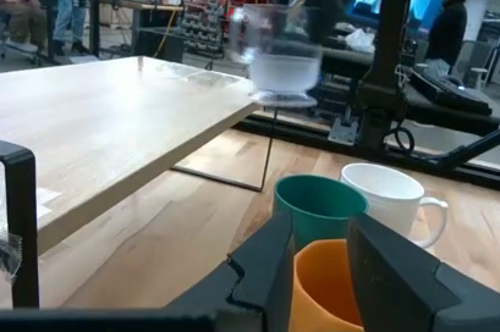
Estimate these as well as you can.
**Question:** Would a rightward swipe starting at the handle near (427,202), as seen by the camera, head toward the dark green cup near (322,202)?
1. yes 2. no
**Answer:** 2. no

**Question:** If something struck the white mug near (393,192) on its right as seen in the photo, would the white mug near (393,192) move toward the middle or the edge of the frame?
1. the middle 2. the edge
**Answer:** 1. the middle

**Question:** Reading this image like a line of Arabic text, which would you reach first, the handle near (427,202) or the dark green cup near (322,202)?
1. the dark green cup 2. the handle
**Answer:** 2. the handle

